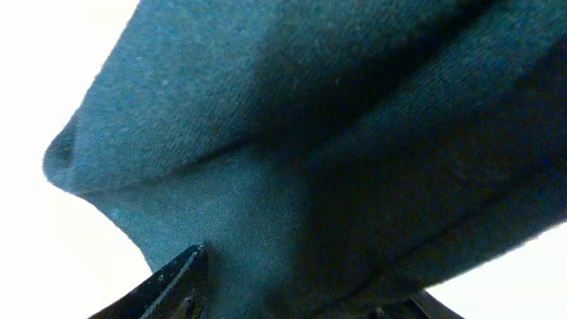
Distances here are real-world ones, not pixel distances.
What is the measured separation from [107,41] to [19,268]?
0.496 ft

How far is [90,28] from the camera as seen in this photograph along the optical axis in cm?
16.8

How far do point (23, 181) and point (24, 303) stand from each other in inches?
2.97

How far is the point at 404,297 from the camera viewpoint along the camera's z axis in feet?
0.208

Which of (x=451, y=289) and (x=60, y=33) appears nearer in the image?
(x=451, y=289)

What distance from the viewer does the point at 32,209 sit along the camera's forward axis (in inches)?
6.97

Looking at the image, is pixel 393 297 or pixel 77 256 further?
pixel 77 256

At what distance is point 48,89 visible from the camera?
177 mm

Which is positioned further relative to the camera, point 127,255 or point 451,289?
point 127,255

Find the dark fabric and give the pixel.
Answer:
[309,159]

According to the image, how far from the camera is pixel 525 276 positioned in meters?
0.101

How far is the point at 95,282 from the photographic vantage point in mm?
161

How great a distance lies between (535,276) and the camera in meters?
0.100

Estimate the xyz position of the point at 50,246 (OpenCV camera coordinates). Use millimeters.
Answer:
(-141, 52, 172)

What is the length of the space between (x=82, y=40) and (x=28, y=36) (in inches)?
1.87

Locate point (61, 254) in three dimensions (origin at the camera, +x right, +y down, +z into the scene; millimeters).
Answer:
(-132, 56, 169)

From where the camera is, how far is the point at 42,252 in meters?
0.173
